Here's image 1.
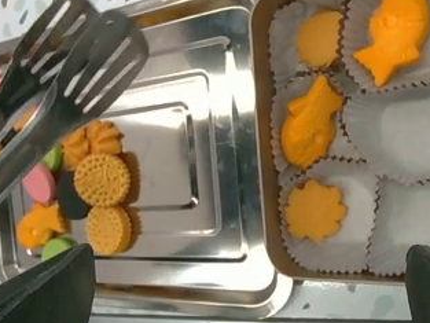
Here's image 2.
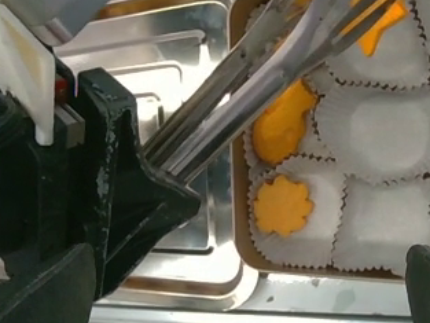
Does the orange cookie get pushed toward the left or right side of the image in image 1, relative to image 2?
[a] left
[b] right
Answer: [a] left
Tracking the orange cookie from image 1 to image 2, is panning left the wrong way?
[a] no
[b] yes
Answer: [b] yes
